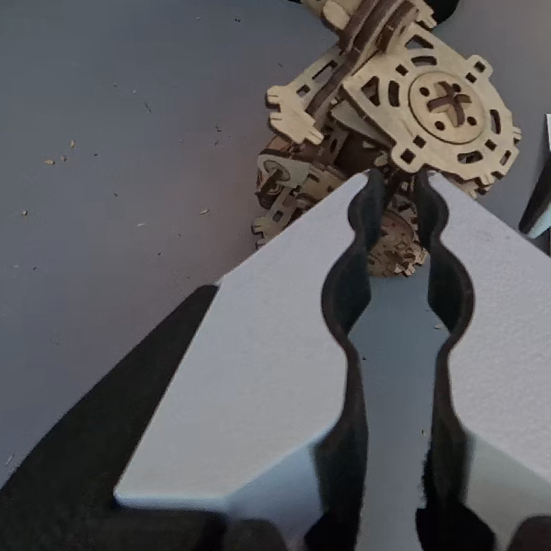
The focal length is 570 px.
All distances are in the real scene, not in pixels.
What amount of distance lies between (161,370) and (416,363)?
14.1 cm

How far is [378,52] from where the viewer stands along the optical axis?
14.8cm

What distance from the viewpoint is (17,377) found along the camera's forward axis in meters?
0.207

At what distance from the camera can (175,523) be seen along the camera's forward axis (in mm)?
69

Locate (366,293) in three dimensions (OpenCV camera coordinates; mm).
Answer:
(19, 3, 112)

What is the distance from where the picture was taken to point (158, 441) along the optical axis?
77mm

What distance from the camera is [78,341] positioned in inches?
8.40

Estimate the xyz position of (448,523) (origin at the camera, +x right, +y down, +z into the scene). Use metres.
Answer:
(0.057, 0.079, 0.182)

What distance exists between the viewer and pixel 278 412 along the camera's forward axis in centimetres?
7.7

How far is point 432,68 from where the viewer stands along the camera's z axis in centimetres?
15.4

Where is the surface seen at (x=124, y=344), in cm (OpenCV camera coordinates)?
(-4.7, 2.2, 21.3)

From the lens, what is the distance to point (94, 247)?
0.232 metres

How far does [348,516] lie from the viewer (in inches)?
7.20

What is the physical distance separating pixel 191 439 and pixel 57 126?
21.8cm
